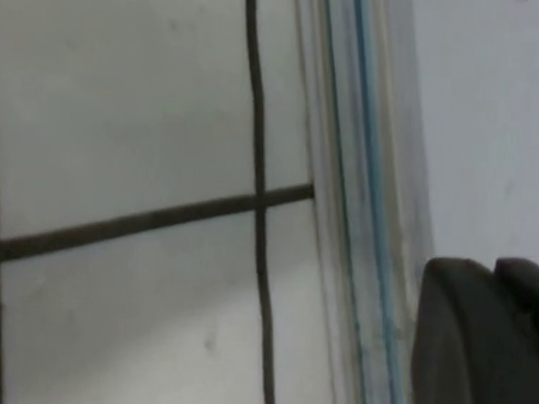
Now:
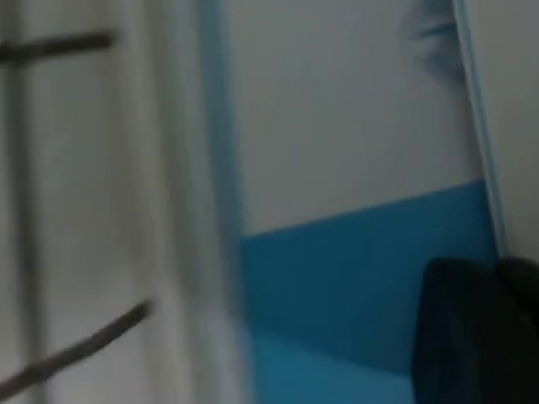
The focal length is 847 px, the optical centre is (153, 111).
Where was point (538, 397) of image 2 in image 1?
on the gripper
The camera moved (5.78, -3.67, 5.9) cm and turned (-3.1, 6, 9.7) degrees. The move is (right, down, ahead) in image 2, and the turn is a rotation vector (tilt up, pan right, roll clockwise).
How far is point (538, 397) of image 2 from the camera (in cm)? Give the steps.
Same point in image 1: it moves with the camera, so can't triangulate
Depth: about 7.8 cm
